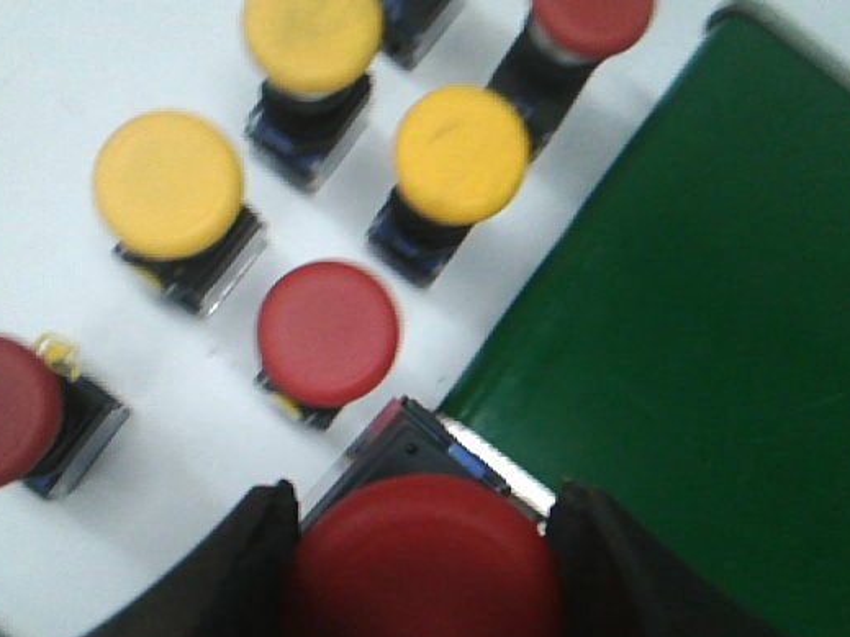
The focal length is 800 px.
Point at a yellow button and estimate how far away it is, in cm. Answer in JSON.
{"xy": [169, 176], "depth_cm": 21.2}
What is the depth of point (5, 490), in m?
0.266
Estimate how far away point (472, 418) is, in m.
0.217
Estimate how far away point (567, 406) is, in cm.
22.1
